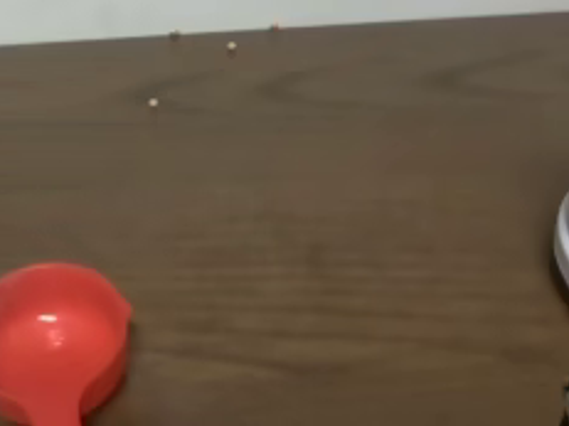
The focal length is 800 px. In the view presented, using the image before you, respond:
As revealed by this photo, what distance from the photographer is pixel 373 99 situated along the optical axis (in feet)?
1.677

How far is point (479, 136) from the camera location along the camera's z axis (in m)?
0.474

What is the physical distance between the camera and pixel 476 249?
1.278ft

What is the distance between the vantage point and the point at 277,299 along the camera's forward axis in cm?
35.6

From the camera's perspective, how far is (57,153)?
0.454 m

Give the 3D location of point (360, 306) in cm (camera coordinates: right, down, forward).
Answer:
(3.1, 4.0, 35.5)

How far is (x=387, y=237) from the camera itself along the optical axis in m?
0.395

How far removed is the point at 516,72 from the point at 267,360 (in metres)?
0.309

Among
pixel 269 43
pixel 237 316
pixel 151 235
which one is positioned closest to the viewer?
pixel 237 316

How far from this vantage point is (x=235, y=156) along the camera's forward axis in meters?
0.454

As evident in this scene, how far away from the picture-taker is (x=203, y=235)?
394mm

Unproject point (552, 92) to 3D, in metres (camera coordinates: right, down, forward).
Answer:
(0.166, -0.076, 0.521)

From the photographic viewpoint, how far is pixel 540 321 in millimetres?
350

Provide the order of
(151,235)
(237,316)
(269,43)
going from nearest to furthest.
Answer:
(237,316) < (151,235) < (269,43)

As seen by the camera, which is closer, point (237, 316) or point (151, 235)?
point (237, 316)

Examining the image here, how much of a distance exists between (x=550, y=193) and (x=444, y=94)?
116 mm

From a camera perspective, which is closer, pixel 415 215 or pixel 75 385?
pixel 75 385

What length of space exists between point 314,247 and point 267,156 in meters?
0.086

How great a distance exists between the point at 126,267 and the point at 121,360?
0.241 ft

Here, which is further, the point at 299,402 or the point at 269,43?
the point at 269,43

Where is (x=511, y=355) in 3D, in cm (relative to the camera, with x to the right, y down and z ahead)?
(8.8, 5.6, 33.3)

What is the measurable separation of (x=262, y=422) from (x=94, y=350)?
0.071 m

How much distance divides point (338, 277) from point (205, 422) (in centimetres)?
10.0
